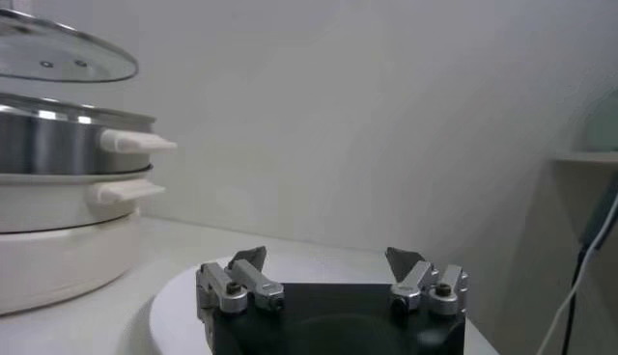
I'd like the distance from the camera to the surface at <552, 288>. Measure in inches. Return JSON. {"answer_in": 28.6}
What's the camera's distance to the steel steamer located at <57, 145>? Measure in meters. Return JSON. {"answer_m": 0.307}
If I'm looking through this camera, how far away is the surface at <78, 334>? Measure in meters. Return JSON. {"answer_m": 0.310}
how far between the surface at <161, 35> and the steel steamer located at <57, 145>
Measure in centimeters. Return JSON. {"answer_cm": 46.6}
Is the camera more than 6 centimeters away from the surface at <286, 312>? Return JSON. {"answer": true}
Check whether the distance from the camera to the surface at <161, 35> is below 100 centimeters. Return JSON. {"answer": true}
